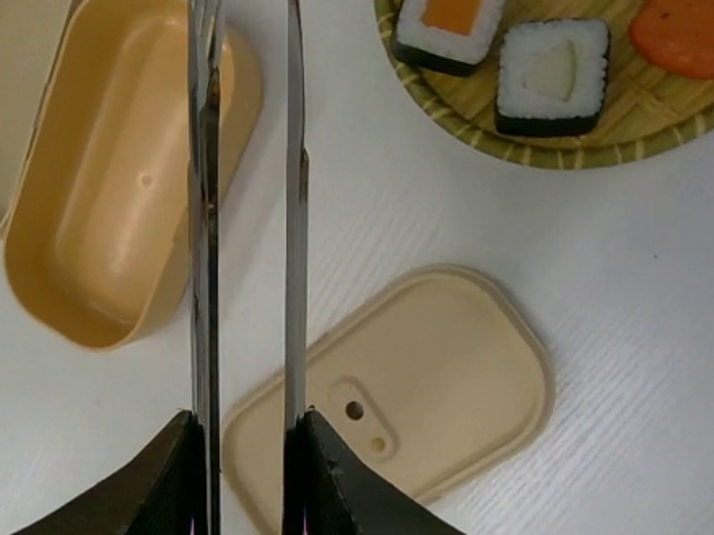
From the fingertips, how far forward (along the gripper axis) is the cream lid near (426,387)? I need it in cm. Roughly 10.6 centimeters
How far is the cream lid near (426,387) displaced sideways from the gripper fingers? I need it in cm. 8.7 centimeters right
